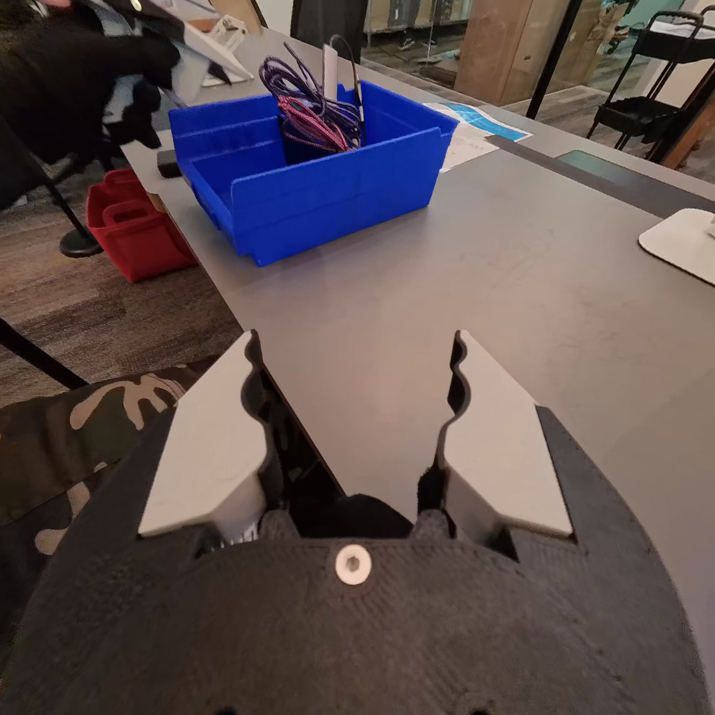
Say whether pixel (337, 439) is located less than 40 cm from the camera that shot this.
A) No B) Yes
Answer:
B) Yes
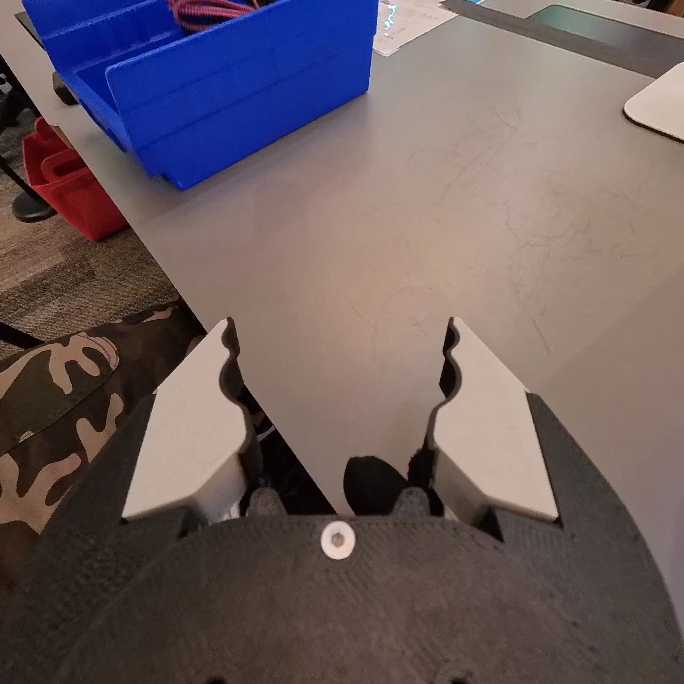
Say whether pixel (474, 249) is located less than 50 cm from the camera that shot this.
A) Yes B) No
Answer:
A) Yes
